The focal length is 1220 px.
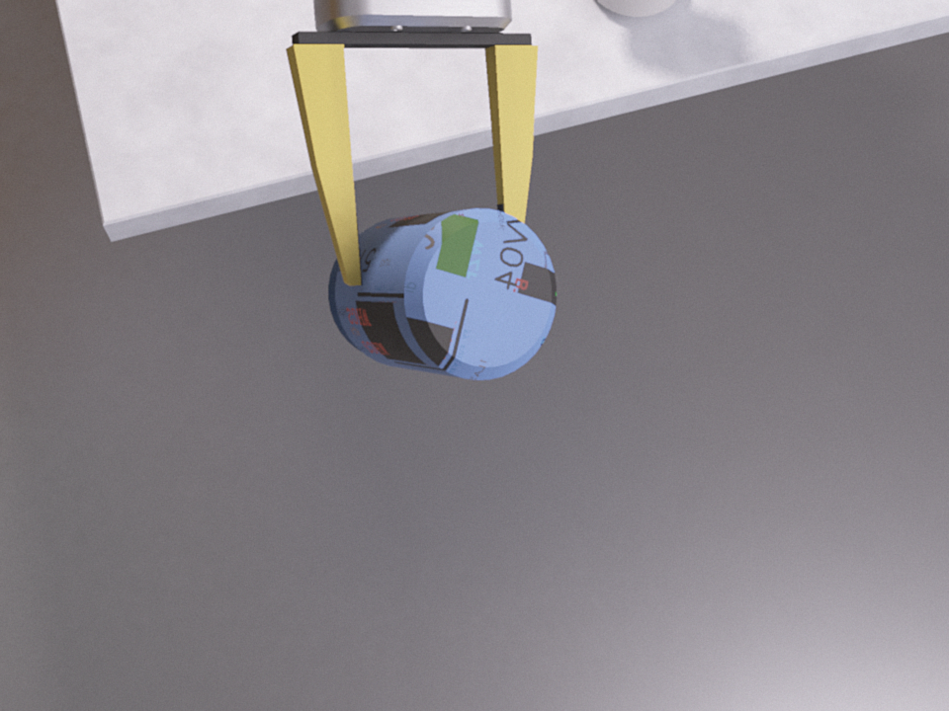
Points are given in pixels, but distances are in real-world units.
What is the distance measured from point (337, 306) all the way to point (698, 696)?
1.289 m

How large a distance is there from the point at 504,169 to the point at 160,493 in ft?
4.470

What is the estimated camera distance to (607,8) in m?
1.066

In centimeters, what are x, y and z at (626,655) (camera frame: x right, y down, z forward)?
(21.6, 42.6, 172.8)

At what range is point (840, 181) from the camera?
2.056m

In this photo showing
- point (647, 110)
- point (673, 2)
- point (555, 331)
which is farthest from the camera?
point (647, 110)

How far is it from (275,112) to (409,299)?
1.847ft

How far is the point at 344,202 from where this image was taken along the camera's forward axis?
54.1 centimetres

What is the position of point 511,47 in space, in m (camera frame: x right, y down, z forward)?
(0.017, -0.145, 0.572)

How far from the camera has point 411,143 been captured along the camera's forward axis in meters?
1.010

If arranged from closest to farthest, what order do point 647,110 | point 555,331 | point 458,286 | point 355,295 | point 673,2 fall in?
point 458,286 < point 355,295 < point 673,2 < point 555,331 < point 647,110

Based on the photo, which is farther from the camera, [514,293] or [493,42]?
[493,42]

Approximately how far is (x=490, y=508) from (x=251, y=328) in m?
0.479

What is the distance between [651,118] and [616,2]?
42.16 inches

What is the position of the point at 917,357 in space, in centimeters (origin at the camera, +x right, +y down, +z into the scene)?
(70.1, 0.4, 192.4)

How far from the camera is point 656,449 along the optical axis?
1.855m

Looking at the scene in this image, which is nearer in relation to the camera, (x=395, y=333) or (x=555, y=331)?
(x=395, y=333)

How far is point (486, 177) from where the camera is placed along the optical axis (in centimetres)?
204.9

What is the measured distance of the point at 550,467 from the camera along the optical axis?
184.1cm

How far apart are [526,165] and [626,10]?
1.742 ft

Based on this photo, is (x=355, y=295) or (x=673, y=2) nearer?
(x=355, y=295)

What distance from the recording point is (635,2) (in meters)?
1.046

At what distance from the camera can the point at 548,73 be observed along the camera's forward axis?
41.00 inches
